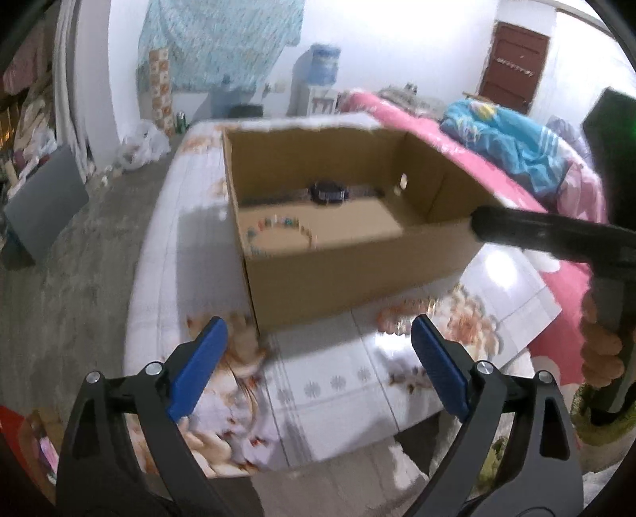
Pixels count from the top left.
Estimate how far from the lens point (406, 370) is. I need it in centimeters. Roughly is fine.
I'd estimate 21 centimeters.

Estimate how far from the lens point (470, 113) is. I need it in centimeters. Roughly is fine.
Somewhere near 71 centimeters.

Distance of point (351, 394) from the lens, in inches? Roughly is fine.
7 inches.

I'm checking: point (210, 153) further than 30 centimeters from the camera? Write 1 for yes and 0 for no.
1

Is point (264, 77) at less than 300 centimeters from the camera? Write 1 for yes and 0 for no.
1

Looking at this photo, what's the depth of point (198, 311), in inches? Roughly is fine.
I'd say 8 inches.

